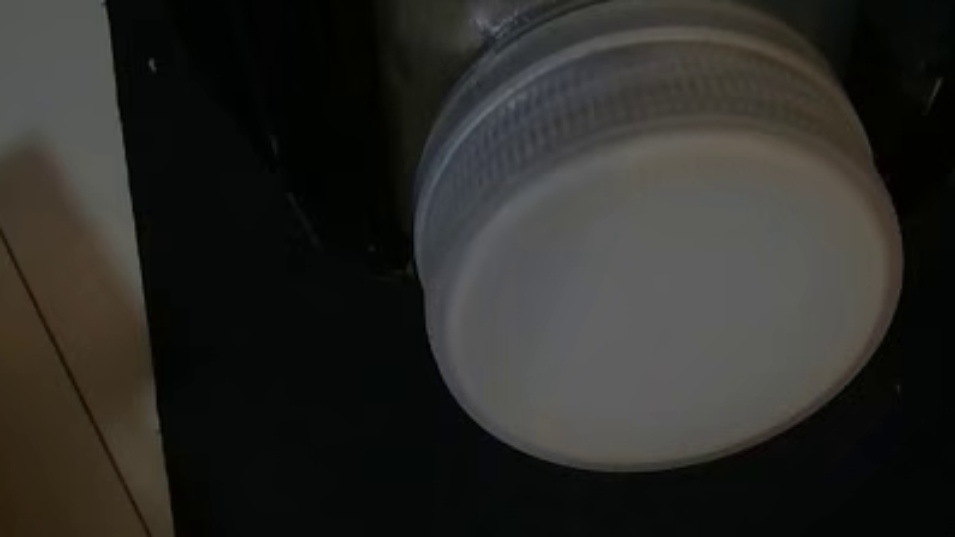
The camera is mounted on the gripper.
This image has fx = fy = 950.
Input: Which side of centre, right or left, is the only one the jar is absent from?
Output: Left.
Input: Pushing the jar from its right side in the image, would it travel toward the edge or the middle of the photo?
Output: The middle.
